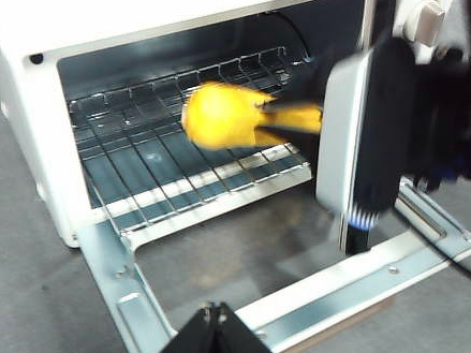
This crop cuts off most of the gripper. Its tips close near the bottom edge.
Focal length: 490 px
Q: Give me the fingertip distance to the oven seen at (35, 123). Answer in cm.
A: 22 centimeters
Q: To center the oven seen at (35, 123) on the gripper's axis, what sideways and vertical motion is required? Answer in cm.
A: left by 11 centimeters; up by 2 centimeters
